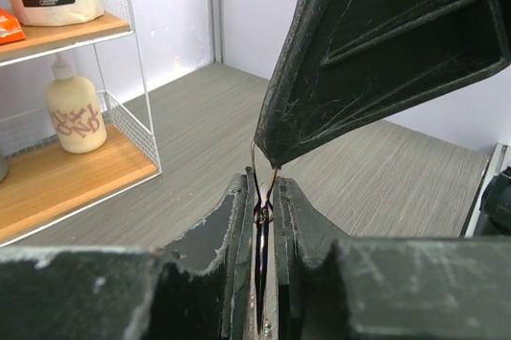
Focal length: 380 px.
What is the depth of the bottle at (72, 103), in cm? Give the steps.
Actual size ≈ 16.0 cm
Edges: (60, 58), (86, 152)
Size in the image = √((86 − 60)² + (152 − 58)²) = 98 px
Distance = focal length × actual size ÷ size in the image = 380 × 16.0 ÷ 98 = 62.0 cm
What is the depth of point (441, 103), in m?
0.747
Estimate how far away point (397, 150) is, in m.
0.715
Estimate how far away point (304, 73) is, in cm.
11.4
